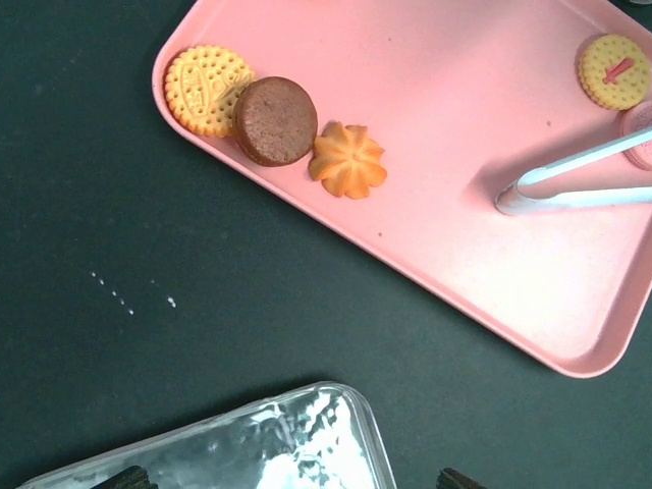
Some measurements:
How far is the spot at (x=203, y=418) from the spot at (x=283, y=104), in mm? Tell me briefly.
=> As the crow flies, the spot at (x=203, y=418) to the spot at (x=283, y=104) is 162 millimetres.
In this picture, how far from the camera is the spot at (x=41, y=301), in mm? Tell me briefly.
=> The spot at (x=41, y=301) is at a depth of 205 millimetres.
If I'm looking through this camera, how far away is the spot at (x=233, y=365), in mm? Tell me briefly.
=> The depth of the spot at (x=233, y=365) is 224 millimetres.
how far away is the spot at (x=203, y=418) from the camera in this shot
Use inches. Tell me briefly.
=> The depth of the spot at (x=203, y=418) is 8.6 inches.
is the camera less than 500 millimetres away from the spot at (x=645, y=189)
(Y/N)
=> Y
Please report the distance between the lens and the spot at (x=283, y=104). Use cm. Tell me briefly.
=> Along the camera's viewing axis, the spot at (x=283, y=104) is 21.9 centimetres out.
